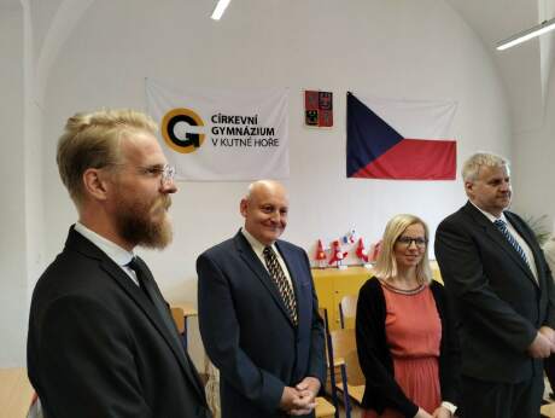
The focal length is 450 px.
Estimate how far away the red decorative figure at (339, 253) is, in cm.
497.0
